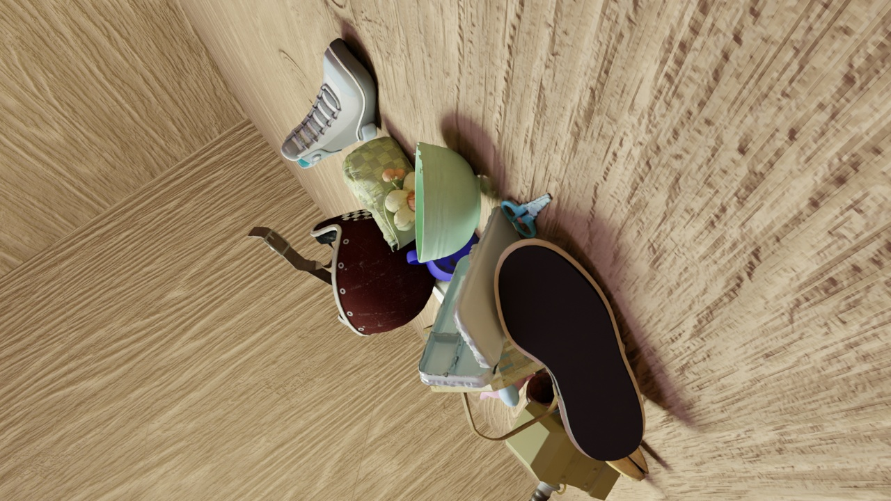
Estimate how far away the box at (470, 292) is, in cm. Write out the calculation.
Edges: (500, 207), (434, 386)
Real size parallel to the image plane ≈ 22.6 cm
Size in pixels = √((500 - 434)² + (386 - 207)²) = 191 px
Focal length ≈ 640 px
Depth = focal length × real size / size in pixels = 640 × 22.6 / 191 = 75.7 cm
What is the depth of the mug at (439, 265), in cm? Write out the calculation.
Edges: (406, 260), (479, 240)
Real size parallel to the image plane ≈ 11.9 cm
Size in pixels = √((479 - 406)² + (260 - 240)²) = 76 px
Depth = focal length × real size / size in pixels = 640 × 11.9 / 76 = 100.2 cm
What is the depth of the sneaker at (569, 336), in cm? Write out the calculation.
Edges: (511, 244), (638, 448)
Real size parallel to the image plane ≈ 28.0 cm
Size in pixels = √((638 - 511)² + (448 - 244)²) = 240 px
Depth = focal length × real size / size in pixels = 640 × 28.0 / 240 = 74.7 cm
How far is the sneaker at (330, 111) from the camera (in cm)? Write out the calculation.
Edges: (343, 40), (287, 160)
Real size parallel to the image plane ≈ 20.2 cm
Size in pixels = √((343 - 287)² + (160 - 40)²) = 132 px
Depth = focal length × real size / size in pixels = 640 × 20.2 / 132 = 97.9 cm
